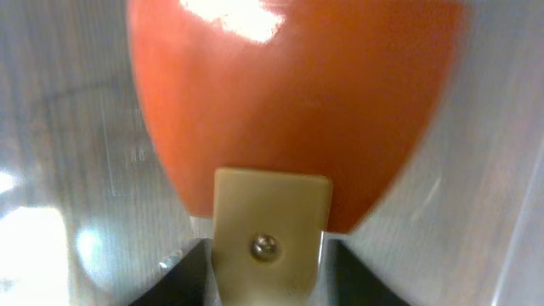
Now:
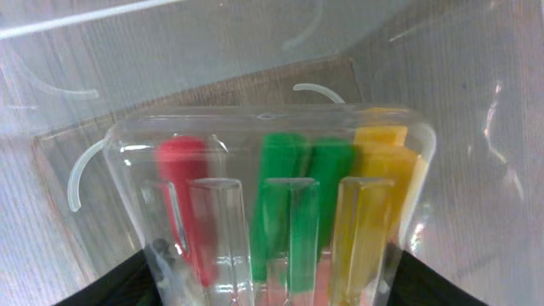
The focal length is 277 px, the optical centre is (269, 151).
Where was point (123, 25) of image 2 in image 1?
out of view
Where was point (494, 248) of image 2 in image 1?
[463, 132]
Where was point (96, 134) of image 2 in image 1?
out of view
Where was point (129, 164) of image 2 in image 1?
out of view
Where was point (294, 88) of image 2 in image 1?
out of view
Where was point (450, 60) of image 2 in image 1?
out of view
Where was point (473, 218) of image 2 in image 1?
[456, 88]
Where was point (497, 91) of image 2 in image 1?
out of view
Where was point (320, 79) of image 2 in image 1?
out of view
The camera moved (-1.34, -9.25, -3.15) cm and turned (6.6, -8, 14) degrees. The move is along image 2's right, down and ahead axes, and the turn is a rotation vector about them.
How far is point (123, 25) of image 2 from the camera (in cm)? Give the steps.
Same point in image 1: out of view, so can't triangulate
Estimated depth ≈ 12.8 cm
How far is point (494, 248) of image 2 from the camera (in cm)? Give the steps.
Same point in image 1: (463, 132)
Lens distortion: small
With the camera's turn undone = (463, 132) rotated by (-6.6, 8, -14) degrees = (516, 107)
Parallax in y = 107 - 248 = -141 px
Pixels from centre = 107 - 151 = -44 px
Depth = (focal length · move down - pixels from centre · move ahead) / parallax = (277 · (-9.25) - (-44) · (-3.15)) / (-141) = (-2562.25 - 138.6) / (-141) = -2700.85 / (-141) = 19.2 cm
